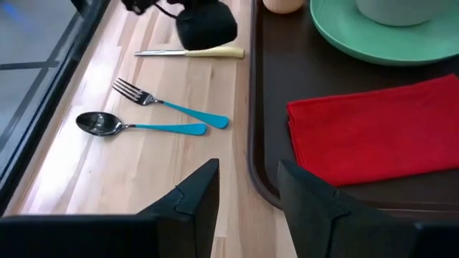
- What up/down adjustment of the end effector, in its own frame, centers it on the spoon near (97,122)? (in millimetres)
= 52 down
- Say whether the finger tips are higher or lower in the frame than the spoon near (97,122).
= lower
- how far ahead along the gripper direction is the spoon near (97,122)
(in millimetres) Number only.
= 235
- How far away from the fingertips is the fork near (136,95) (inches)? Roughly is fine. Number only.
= 13
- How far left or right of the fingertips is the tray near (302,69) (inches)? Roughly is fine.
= 4 right
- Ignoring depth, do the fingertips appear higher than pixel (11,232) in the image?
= yes
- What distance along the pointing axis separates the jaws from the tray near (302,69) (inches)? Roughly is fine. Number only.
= 11
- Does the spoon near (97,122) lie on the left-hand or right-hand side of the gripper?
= left
